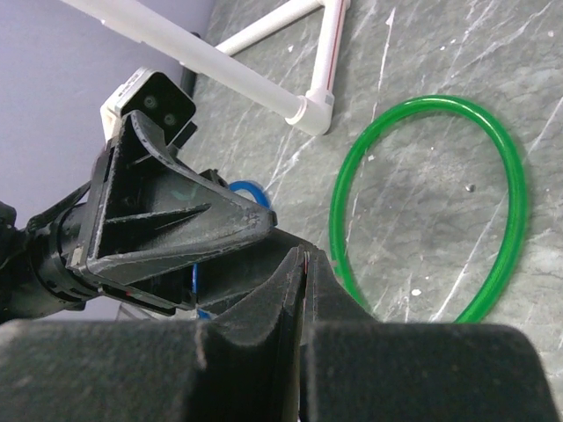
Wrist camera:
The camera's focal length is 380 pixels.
The point at [427, 169] sits 12.7 inches from the camera.
The distance from the camera to the point at [540, 186] is 9.8 inches.
In this image, the depth of the point at [13, 194] is roughly 26.0 inches.
Looking at the point at [130, 170] and the point at [426, 267], the one further back is the point at [426, 267].
Measured point to point, the point at [13, 194] and the point at [10, 122] are 4.5 inches apart.
Measured point to point, the point at [130, 170] and the point at [427, 169] are 9.3 inches apart.
The point at [33, 147] has a depth from the camera of 26.5 inches.
Seen from the camera, the point at [10, 122] lies at a depth of 25.8 inches.
